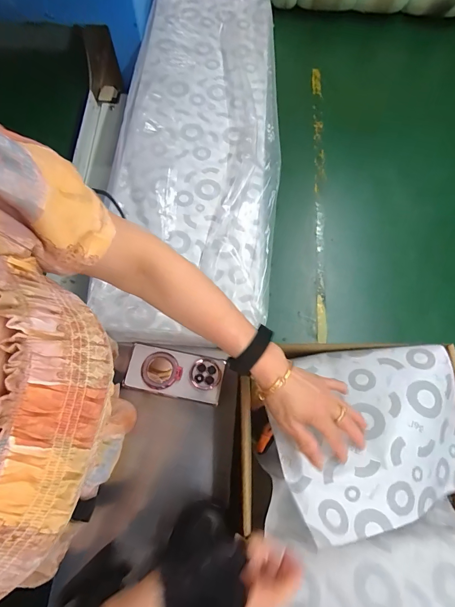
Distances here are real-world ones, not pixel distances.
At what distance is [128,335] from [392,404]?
40.6 centimetres

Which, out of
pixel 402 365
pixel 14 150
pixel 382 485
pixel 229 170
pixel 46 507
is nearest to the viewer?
pixel 14 150

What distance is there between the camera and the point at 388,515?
15.49 inches

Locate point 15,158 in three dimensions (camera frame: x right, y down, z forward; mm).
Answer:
(-129, -88, 206)

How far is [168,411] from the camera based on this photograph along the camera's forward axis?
788 mm

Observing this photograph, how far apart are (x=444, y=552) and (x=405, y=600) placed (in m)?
0.078

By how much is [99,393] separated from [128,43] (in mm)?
849

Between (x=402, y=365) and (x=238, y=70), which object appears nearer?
(x=402, y=365)

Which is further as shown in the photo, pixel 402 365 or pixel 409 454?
pixel 402 365

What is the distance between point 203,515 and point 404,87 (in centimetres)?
114.8

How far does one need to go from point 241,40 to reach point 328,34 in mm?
339

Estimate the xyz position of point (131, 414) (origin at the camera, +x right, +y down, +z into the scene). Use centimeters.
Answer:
(-14.5, 16.7, 50.7)

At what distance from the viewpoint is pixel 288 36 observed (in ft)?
3.309

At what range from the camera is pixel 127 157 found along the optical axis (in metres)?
0.668

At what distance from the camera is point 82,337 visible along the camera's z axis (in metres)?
0.280

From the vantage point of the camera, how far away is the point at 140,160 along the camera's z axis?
0.663 metres

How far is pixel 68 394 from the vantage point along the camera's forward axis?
25.8 centimetres

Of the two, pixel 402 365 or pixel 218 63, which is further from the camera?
pixel 218 63

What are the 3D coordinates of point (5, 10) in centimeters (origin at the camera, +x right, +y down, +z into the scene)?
(-46.8, -61.5, 71.3)

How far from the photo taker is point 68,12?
2.353 ft

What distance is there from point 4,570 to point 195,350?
0.379 m

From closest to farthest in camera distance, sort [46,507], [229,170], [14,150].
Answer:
[14,150]
[46,507]
[229,170]

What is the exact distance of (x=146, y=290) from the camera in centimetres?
37.7
